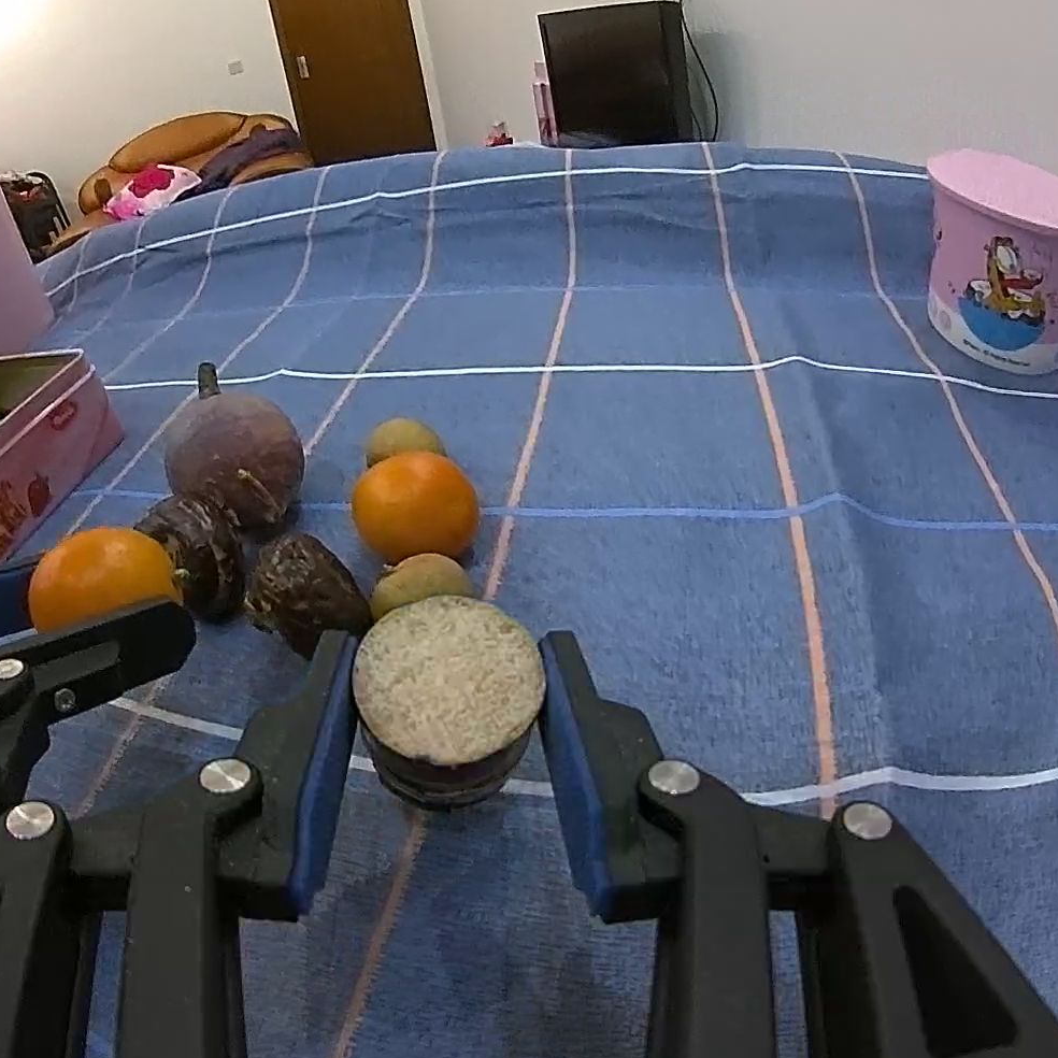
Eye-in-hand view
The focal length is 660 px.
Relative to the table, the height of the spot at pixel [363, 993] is 0 centimeters.
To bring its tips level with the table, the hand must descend 3 centimeters.
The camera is 14 centimeters above the table.
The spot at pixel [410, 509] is 2 centimeters above the table.
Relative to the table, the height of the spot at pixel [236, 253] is 2 centimeters.
